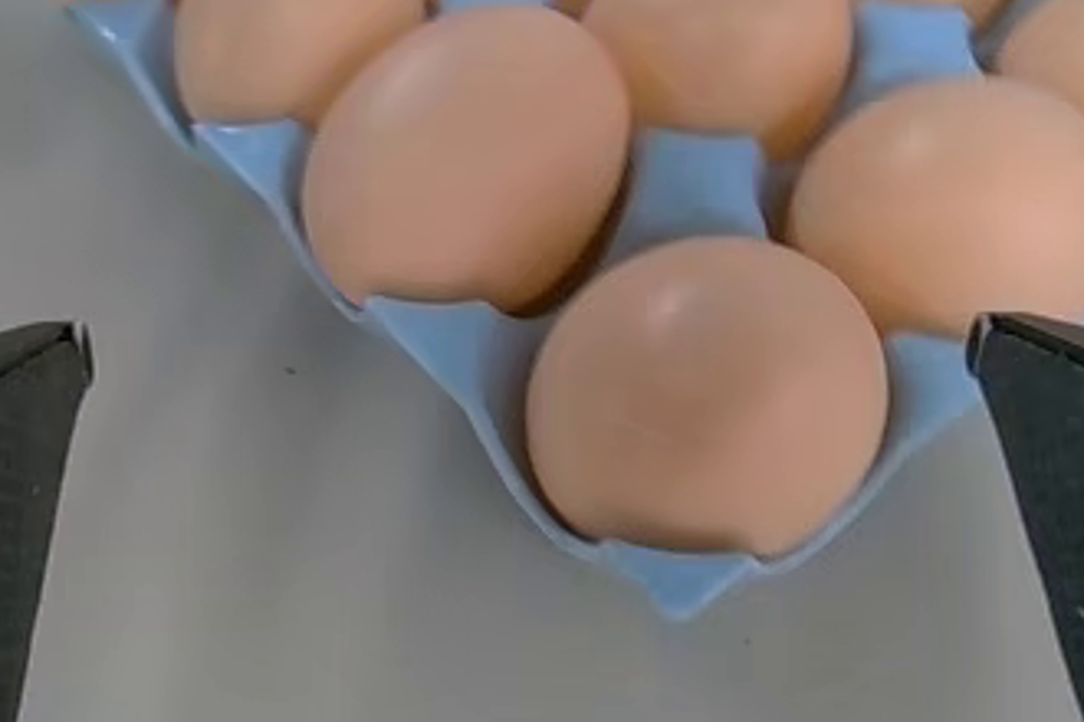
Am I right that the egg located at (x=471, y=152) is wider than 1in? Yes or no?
yes
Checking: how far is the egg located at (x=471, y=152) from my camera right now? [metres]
0.175m
